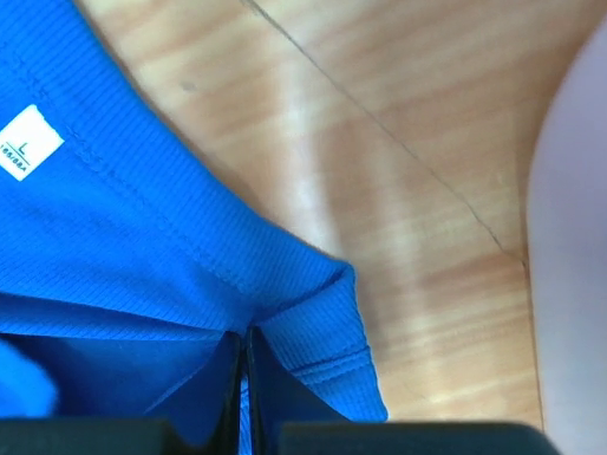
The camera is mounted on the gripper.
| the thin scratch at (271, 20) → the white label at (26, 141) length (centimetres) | 7.0 |
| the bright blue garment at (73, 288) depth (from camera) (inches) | 5.4 |
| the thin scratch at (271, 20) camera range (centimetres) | 11.2 |
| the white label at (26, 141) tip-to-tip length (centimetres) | 1.8 |
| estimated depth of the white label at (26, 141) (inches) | 4.7 |
